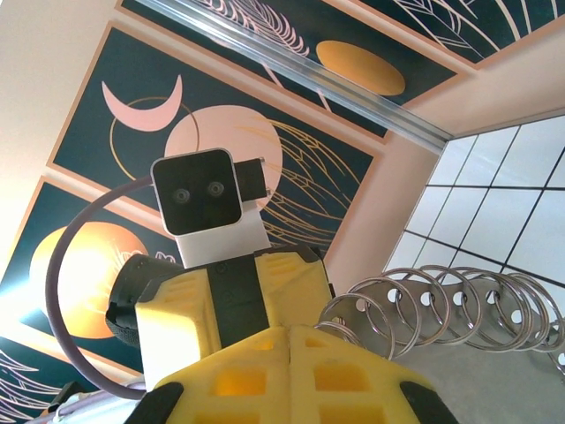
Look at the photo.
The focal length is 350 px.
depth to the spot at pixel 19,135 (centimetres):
71.2
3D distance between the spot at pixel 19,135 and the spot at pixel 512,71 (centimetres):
87.6
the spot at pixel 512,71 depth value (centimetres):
43.4
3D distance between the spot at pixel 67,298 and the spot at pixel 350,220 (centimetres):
63.8
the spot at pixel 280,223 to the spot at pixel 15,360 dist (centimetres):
65.1
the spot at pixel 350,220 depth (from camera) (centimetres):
77.0
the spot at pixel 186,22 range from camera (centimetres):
70.5
